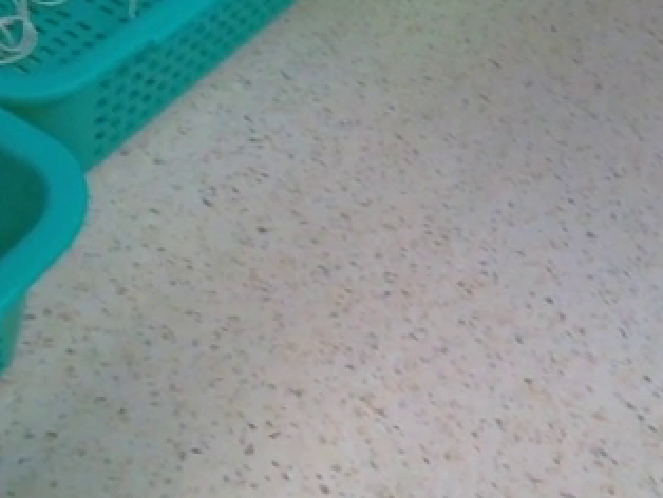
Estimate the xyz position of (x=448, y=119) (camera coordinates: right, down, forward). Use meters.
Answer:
(0.067, -0.074, 0.461)

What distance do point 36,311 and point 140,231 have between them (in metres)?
0.059

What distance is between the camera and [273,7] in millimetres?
460

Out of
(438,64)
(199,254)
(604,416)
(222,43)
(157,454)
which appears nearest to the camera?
(157,454)

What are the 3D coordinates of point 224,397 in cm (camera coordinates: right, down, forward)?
(-4.4, 6.2, 35.3)

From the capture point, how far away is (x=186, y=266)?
388 mm

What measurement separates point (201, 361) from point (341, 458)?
0.073 metres

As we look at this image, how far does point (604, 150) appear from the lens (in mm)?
461

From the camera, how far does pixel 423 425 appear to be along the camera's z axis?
0.355 m

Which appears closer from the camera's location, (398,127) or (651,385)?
(651,385)

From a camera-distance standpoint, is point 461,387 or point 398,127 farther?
point 398,127

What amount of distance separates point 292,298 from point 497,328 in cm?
9.7

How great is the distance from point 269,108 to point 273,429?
18.4 cm

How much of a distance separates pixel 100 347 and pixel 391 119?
0.653ft

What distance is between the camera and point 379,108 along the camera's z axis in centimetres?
46.1

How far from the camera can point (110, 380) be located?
353mm

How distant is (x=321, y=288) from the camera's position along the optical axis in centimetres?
38.9

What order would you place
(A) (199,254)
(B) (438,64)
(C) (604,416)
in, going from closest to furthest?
(C) (604,416)
(A) (199,254)
(B) (438,64)

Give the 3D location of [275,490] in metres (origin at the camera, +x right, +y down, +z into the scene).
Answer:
(-0.022, 0.095, 0.333)

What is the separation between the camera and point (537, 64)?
1.631 ft

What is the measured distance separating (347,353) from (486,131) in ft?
0.537

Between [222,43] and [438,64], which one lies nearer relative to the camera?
[222,43]

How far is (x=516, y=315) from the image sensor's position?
0.391 metres
